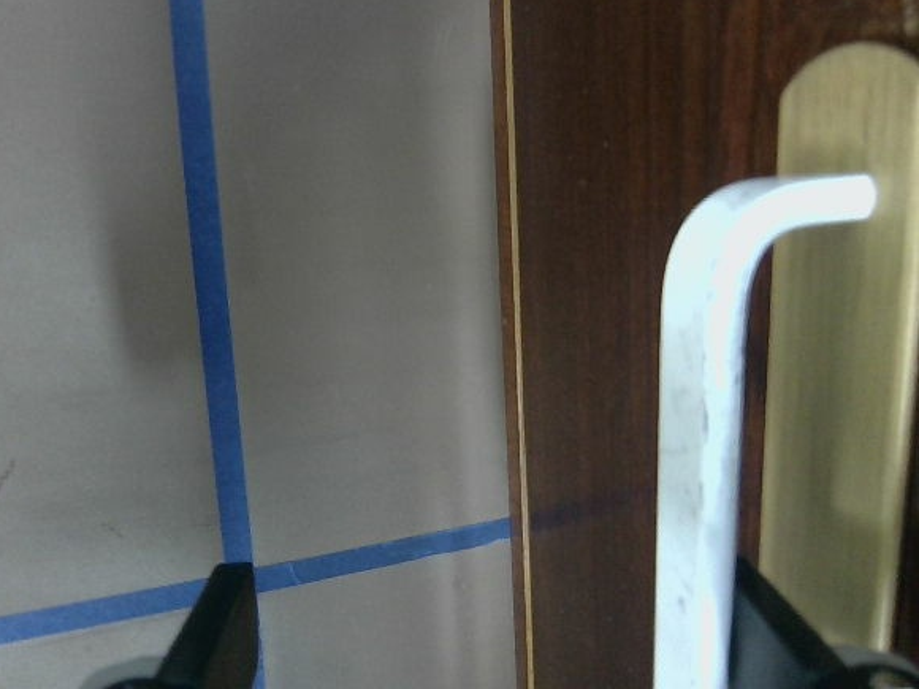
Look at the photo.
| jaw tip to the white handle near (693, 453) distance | 6.0 centimetres |
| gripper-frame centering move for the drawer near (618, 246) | right: 4.2 centimetres and up: 7.0 centimetres |
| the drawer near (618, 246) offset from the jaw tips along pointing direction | 4.7 centimetres |
